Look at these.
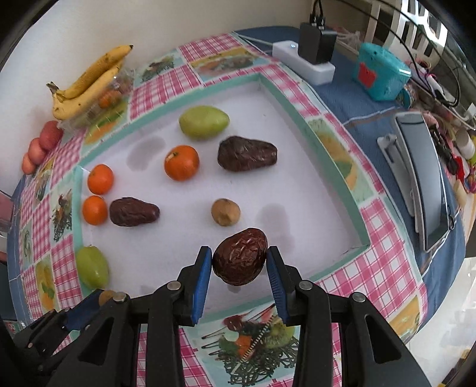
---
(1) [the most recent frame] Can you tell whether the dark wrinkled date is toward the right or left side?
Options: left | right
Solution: left
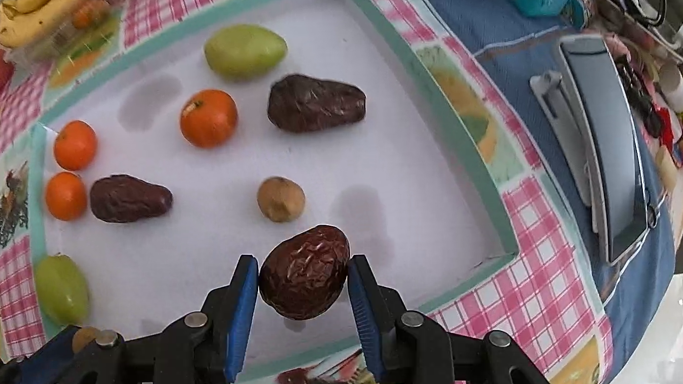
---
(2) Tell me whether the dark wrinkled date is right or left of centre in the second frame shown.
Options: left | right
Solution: left
